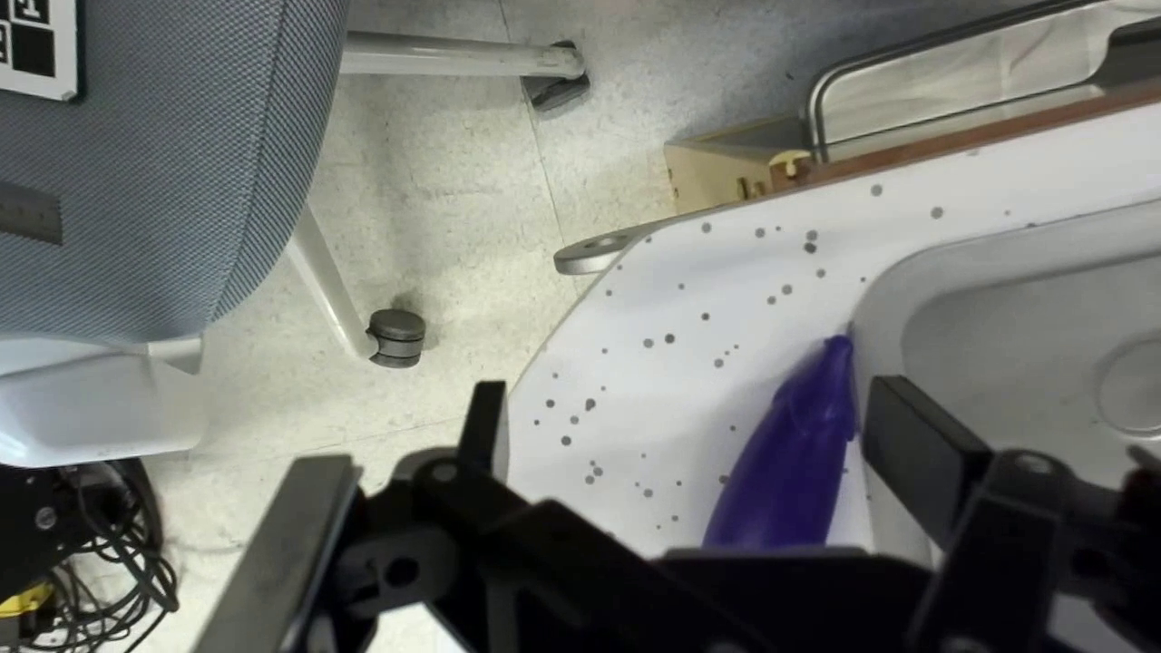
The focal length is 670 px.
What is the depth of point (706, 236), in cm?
19.6
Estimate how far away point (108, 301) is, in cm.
35.8
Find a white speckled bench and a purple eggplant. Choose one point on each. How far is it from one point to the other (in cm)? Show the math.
White speckled bench: pixel (626, 381), depth ≈ 21.0 cm
Purple eggplant: pixel (789, 453), depth ≈ 17.9 cm
Offset in the image plane ≈ 4.5 cm
Depth offset = 21.0 − 17.9 = 3.1 cm
Distance = √(offset in the image plane² + depth offset²) = √(4.5² + 3.1²) = 5.5 cm
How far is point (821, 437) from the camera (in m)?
0.179
